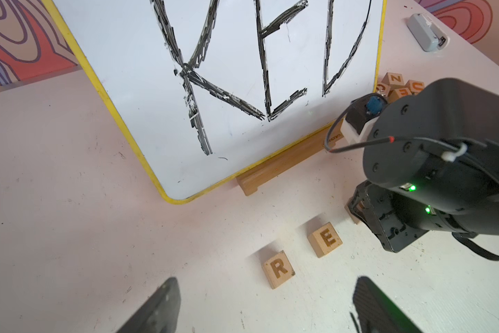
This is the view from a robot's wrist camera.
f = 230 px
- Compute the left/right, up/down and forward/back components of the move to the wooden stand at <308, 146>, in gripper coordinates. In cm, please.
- Measured from the fingertips in the gripper's own frame, the wooden stand at <308, 146> lies 6.1 cm to the right, 5.0 cm down and 25.2 cm forward.
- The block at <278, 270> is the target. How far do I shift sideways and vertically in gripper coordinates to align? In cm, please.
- In the end effector's frame, pointing the fingers straight at the block at <278, 270> calls for a shift of 1.4 cm to the right and 15.3 cm down.
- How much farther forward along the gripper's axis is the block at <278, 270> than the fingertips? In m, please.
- Projected onto the approach axis, the distance from the fingertips to the block at <278, 270> comes to 0.134 m.
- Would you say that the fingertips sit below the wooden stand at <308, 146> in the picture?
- Yep.
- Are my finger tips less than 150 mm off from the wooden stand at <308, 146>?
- Nope.
